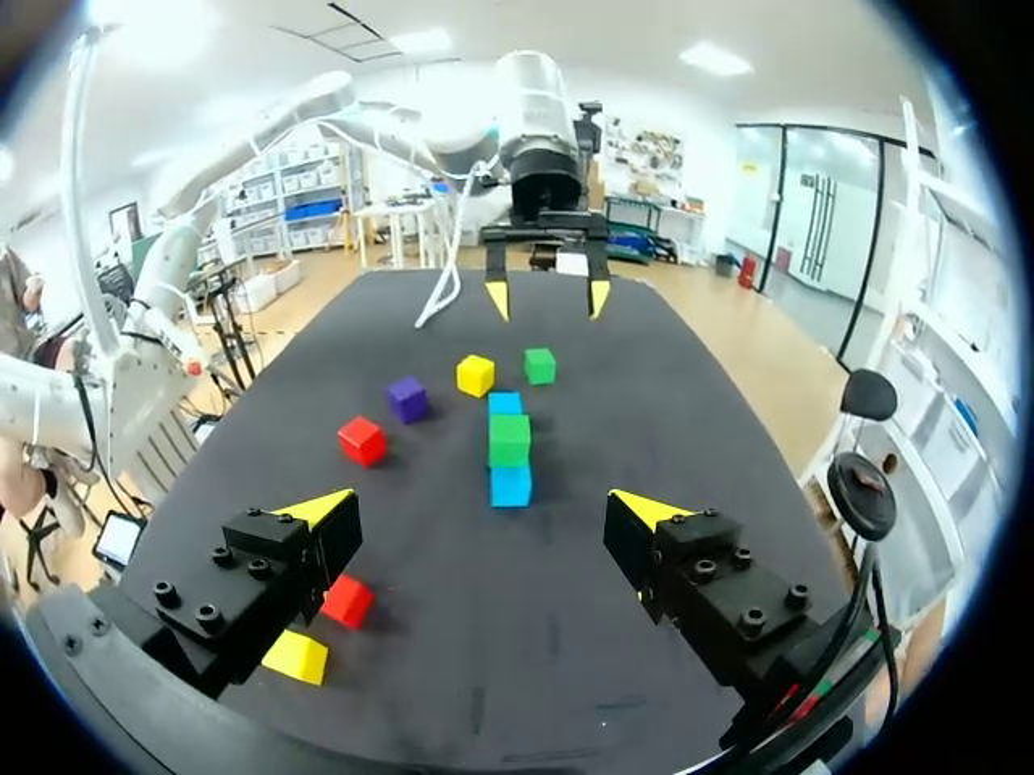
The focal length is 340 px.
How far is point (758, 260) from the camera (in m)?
3.39
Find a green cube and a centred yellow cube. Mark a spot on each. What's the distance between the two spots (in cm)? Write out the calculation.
Green cube: pixel (508, 428), depth ≈ 25.4 cm
Centred yellow cube: pixel (475, 372), depth ≈ 36.8 cm
Offset across the image ≈ 5.3 cm
Depth offset = 36.8 − 25.4 = 11.4 cm
Straight-line distance = √(offset across the image² + depth offset²) = √(5.3² + 11.4²) = 12.6 cm
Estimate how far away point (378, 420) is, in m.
0.34
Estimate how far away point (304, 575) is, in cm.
6.2
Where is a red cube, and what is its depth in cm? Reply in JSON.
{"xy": [361, 436], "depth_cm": 28.0}
